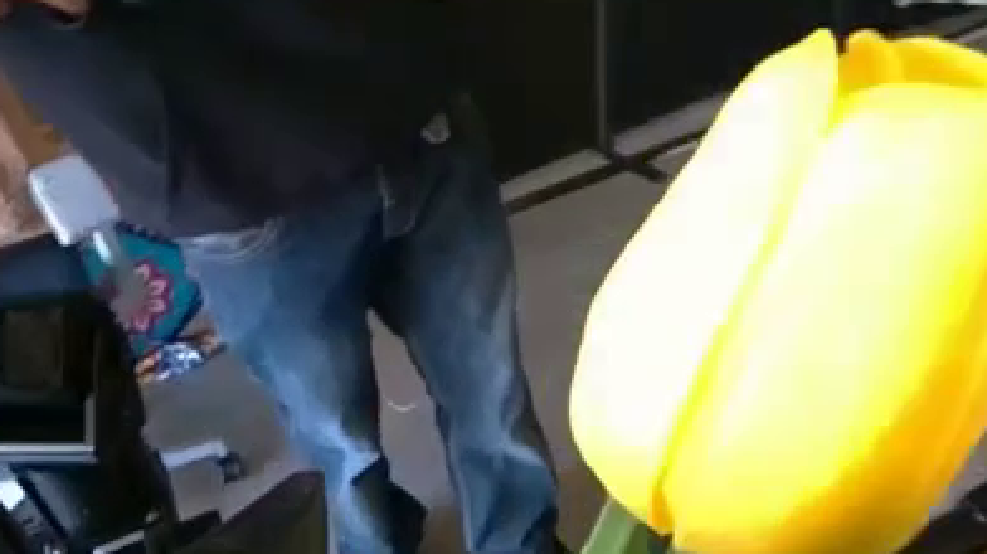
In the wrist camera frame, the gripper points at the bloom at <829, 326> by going up.
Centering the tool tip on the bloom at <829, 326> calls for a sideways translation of 0.025 m right.
